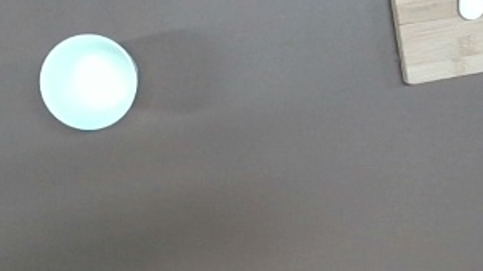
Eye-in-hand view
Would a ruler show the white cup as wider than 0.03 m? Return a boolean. True
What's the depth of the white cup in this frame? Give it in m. About 0.518 m
